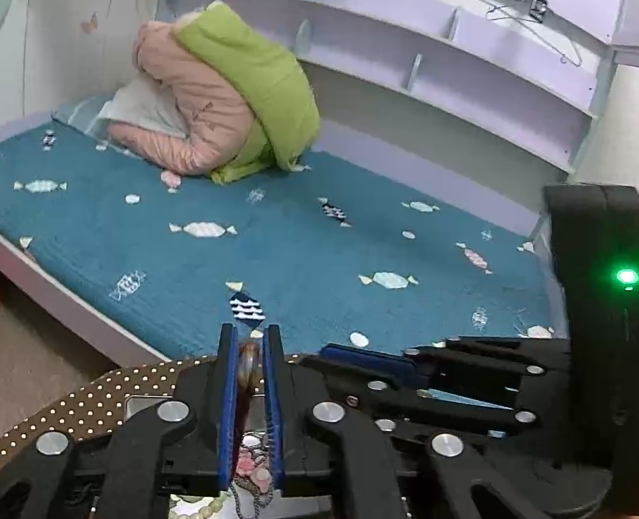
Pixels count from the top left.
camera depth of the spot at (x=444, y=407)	13.0 cm
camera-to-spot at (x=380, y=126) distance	152.1 cm
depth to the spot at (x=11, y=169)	89.1 cm
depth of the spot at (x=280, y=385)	8.8 cm
